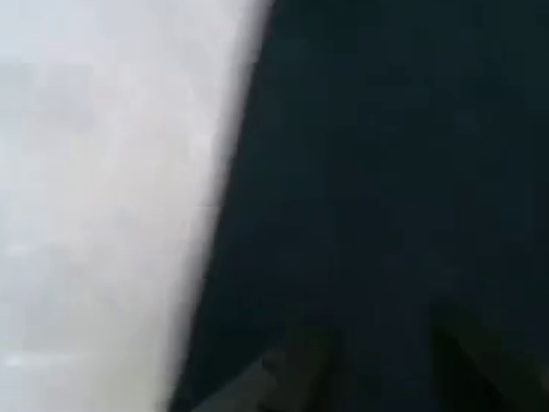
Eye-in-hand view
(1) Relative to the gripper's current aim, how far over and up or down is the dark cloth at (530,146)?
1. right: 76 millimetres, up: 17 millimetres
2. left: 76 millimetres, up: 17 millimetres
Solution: 1
